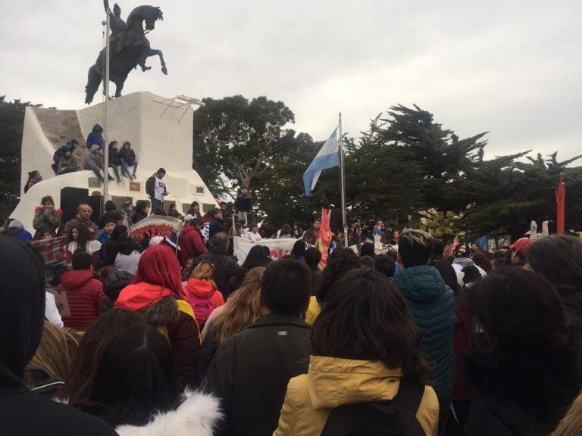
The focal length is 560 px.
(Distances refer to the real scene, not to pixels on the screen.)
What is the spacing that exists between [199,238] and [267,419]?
5523 mm

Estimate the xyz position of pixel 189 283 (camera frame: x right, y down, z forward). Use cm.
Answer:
(-77, 49, 422)

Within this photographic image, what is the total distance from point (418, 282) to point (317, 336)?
1588mm

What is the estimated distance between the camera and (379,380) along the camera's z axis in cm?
168

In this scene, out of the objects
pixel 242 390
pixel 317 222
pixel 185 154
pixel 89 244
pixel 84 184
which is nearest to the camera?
pixel 242 390

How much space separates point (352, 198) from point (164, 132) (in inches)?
381

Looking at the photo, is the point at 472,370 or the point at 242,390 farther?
the point at 242,390

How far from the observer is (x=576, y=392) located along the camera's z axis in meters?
1.84

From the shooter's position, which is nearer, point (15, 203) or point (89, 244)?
point (89, 244)

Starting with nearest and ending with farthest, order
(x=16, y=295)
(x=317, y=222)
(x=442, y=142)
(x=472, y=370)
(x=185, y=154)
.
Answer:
(x=16, y=295) < (x=472, y=370) < (x=317, y=222) < (x=185, y=154) < (x=442, y=142)

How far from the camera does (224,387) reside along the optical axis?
246cm

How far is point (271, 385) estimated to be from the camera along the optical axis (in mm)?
2475

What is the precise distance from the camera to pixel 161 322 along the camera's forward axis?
3.03 metres

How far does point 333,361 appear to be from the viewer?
169cm

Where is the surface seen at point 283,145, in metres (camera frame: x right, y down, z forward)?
(-0.54, -5.44, 42.19)

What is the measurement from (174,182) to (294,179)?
8372 mm

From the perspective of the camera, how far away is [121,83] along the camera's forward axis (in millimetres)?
19562

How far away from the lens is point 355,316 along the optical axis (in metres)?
1.78

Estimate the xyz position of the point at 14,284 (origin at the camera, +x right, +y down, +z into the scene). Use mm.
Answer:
(-527, 126, 1069)

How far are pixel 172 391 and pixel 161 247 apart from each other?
5.13 feet

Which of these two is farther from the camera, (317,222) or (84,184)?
(84,184)

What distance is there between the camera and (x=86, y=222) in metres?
8.27

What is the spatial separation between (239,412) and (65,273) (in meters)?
2.84
